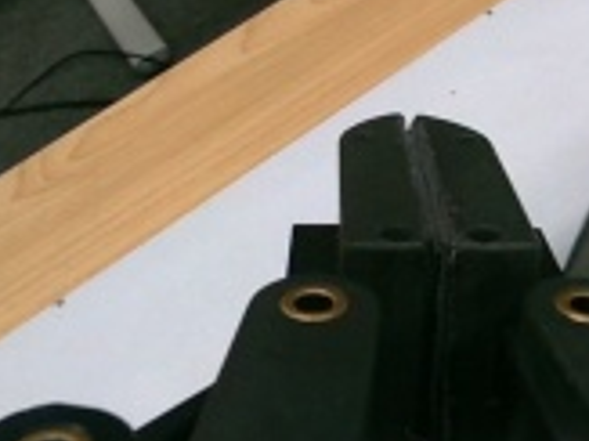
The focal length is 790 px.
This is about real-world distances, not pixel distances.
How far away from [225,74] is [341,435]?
317 millimetres

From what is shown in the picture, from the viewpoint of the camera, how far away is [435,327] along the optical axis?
0.284ft

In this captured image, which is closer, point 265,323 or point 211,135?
point 265,323

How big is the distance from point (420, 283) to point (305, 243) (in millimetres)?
19

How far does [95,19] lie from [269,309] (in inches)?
60.68

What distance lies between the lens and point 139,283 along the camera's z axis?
0.286 m

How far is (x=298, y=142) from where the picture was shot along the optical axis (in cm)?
30.2

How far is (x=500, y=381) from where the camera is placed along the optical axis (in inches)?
3.36

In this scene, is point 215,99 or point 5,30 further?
point 5,30

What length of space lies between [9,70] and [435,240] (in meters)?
1.546

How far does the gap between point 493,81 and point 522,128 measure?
2.6 centimetres

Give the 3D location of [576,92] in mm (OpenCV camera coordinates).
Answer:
(104, -47, 281)

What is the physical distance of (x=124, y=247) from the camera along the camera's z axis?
1.057 feet

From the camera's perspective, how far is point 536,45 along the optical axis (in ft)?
0.977

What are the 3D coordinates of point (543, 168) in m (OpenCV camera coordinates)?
(0.087, -0.018, 0.266)

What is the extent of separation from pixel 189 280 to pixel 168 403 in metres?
0.045

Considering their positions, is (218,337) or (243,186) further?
(243,186)

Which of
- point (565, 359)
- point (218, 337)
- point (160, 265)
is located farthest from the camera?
point (160, 265)

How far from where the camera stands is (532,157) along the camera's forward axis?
0.884 feet

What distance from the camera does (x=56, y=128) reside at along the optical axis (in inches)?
54.44

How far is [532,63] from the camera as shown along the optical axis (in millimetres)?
293

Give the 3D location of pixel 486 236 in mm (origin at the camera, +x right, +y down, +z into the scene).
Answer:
(21, 2, 86)

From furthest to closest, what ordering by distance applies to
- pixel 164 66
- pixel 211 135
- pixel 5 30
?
pixel 5 30
pixel 164 66
pixel 211 135
